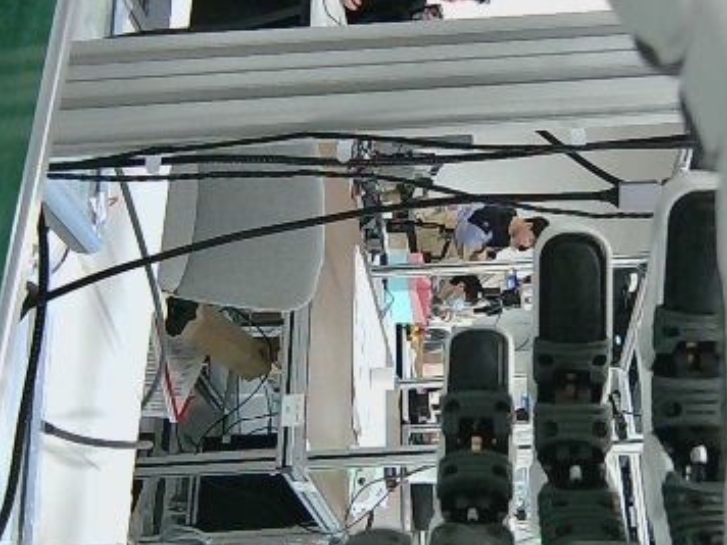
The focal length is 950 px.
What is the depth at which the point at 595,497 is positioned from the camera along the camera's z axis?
223mm

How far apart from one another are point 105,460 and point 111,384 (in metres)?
0.088

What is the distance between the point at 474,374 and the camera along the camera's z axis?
24.7 cm

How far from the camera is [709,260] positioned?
9.00 inches

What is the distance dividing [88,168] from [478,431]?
36.8cm

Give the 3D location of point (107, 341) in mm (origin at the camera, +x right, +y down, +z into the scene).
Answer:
(-296, 82, 1145)

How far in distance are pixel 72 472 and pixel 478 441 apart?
87.7 centimetres

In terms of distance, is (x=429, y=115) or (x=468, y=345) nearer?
(x=468, y=345)

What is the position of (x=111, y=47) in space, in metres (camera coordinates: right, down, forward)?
(-0.130, -0.117, 0.515)

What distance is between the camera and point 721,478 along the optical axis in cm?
21.3

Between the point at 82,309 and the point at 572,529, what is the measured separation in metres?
0.937

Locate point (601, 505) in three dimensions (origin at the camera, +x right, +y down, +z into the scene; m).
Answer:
(0.057, 0.056, 0.221)

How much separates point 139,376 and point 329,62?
0.840 meters

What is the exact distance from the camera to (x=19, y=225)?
337 mm

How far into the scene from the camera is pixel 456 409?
9.58 inches

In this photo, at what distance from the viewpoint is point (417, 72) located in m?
0.483

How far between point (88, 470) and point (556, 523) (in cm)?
93.5

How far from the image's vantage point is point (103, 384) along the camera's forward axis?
1129 millimetres

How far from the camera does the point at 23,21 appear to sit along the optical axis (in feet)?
1.153
